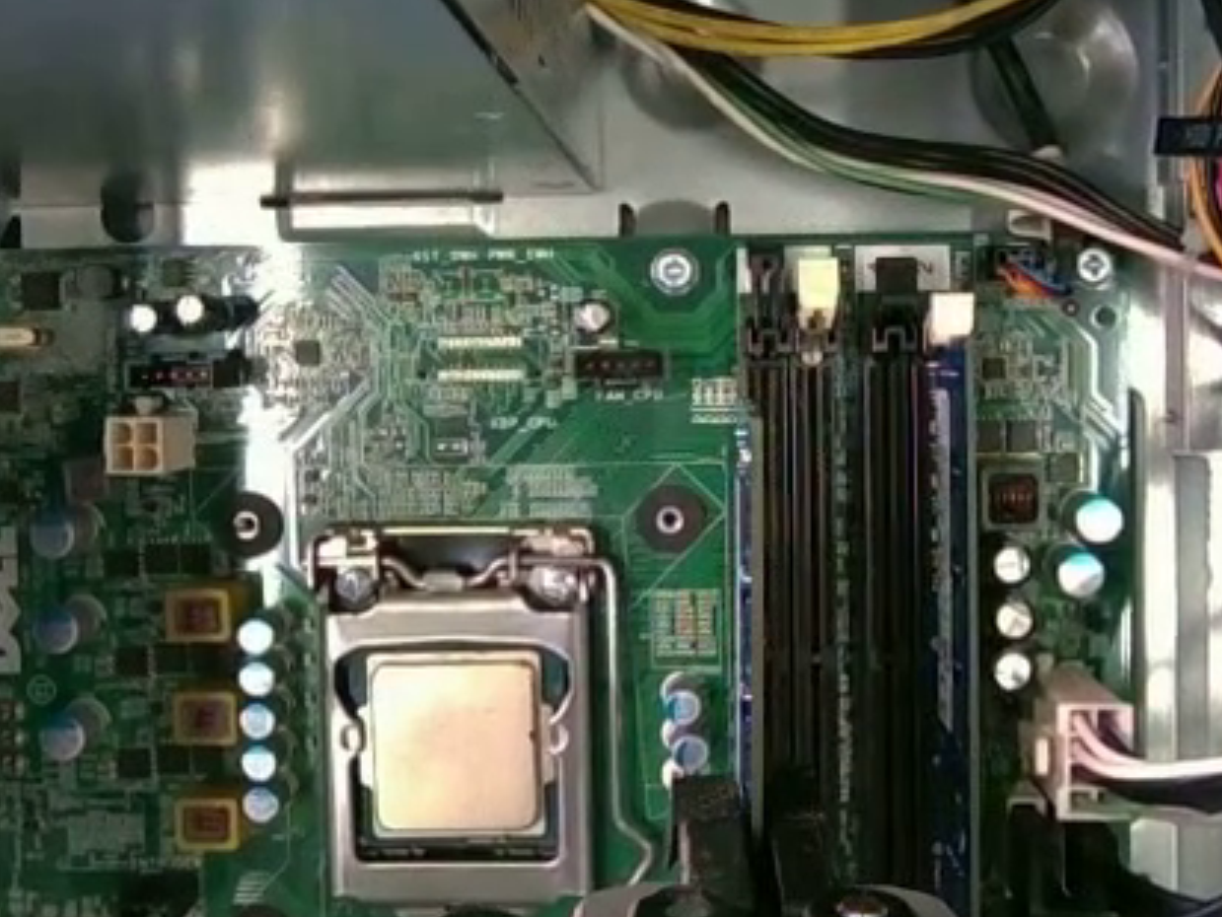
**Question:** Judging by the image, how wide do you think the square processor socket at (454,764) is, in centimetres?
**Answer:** 3.0

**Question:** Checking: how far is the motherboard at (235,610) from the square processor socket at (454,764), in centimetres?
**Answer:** 4.6

